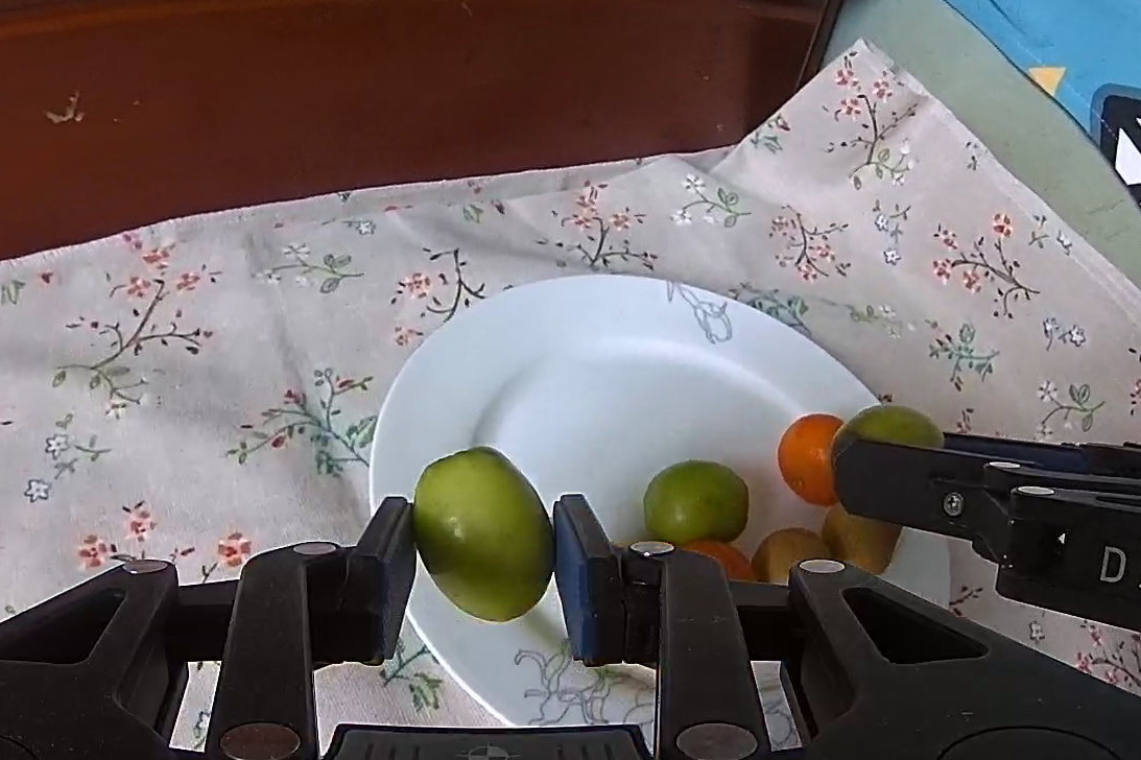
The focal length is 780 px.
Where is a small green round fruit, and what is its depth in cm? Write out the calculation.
Pixel: (482, 535)
Edge pixels: (449, 455), (519, 618)
Size in pixels = √((519 - 449)² + (618 - 455)²) = 177 px
Actual size ≈ 3.4 cm
Distance = focal length · actual size / size in pixels = 780 · 3.4 / 177 = 15.0 cm
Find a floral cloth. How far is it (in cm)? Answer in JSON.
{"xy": [70, 359], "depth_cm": 25.5}
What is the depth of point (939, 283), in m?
0.352
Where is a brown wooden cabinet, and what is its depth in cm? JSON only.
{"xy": [333, 46], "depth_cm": 28.2}
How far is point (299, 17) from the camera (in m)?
0.266
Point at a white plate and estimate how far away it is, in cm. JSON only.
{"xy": [593, 359], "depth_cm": 29.4}
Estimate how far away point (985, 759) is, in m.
0.051
